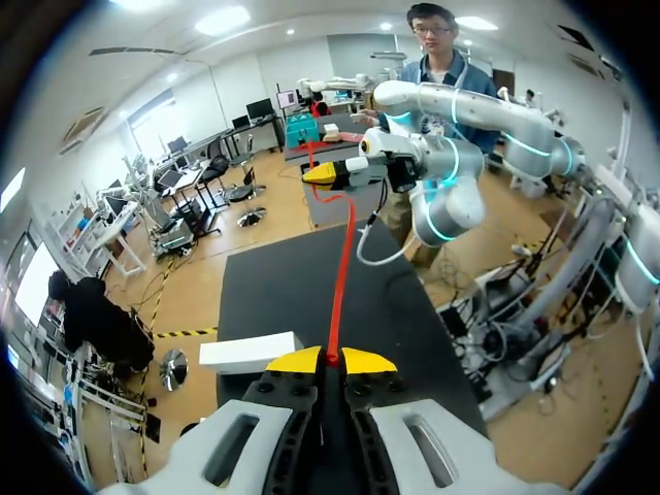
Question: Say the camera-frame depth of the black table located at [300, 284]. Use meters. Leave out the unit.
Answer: 0.731

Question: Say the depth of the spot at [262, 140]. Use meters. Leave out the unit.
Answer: 4.232

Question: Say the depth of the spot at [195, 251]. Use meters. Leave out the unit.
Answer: 2.248

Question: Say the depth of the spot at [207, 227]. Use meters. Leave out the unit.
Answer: 2.502

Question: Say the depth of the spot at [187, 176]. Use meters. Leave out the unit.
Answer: 1.987

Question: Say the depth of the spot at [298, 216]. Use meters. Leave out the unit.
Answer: 2.361

